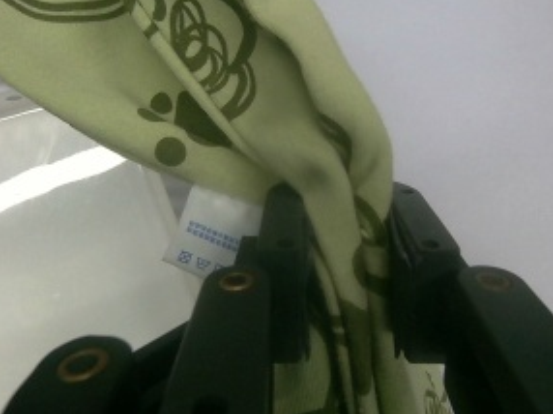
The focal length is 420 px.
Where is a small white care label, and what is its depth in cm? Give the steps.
Pixel: (221, 219)
Edge pixels: (199, 273), (230, 198)
Apparent span = sqrt((230 - 199)**2 + (273 - 198)**2) = 81 px
Physical span ~ 2.4 cm
Depth = focal length * physical span / apparent span = 420 * 2.4 / 81 = 12.4 cm
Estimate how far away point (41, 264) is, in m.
0.255
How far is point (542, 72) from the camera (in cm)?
36.1
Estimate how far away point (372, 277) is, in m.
0.091
